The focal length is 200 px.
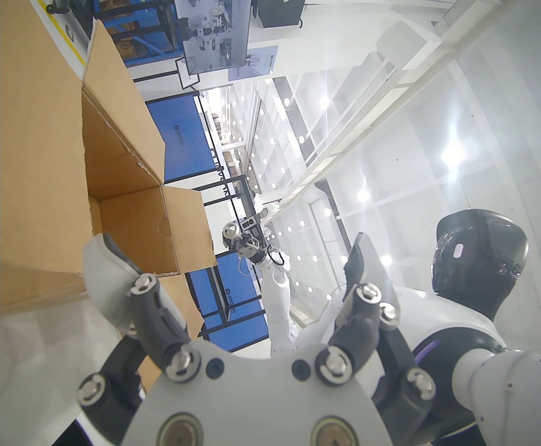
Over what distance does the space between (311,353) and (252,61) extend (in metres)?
4.138

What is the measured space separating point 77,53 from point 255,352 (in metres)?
4.237

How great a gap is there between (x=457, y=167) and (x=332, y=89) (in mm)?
3261

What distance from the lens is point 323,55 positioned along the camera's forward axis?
3552mm

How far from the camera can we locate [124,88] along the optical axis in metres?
0.315

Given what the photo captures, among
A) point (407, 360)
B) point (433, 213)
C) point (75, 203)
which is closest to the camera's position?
point (407, 360)

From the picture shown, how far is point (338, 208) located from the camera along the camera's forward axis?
6.062 metres

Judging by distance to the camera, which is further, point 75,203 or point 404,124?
point 404,124

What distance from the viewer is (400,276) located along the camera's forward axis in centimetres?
522.2

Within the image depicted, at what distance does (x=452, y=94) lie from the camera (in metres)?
3.983

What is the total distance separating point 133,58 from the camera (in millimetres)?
2567

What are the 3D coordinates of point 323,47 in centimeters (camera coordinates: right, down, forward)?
(113.2, -314.9, 337.8)

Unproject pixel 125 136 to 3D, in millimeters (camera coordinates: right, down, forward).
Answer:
(-218, -148, 321)

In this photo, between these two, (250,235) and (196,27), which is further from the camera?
(196,27)

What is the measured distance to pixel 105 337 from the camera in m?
0.387

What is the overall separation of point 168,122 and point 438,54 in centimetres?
567.0

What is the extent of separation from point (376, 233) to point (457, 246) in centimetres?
576.8

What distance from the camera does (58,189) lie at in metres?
0.141

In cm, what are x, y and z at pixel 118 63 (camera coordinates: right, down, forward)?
(-22.0, -25.6, 29.6)

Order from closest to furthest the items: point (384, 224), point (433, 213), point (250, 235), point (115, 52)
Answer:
point (115, 52) → point (250, 235) → point (433, 213) → point (384, 224)

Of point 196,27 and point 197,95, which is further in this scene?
point 197,95

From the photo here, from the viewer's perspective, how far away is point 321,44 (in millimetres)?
3310

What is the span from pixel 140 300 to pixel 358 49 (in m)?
5.347
